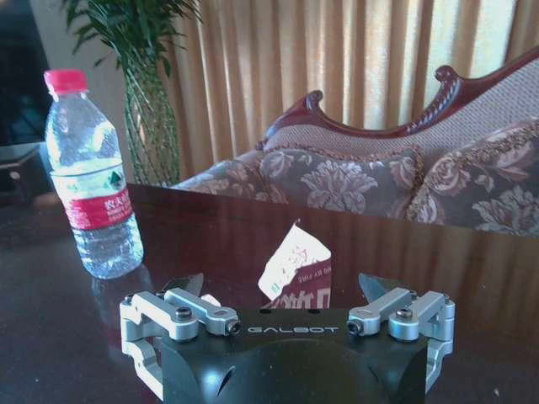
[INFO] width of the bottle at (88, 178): 6.3 centimeters
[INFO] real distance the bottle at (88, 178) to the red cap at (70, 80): 9.0 centimeters
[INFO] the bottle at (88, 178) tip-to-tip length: 20.6 centimeters
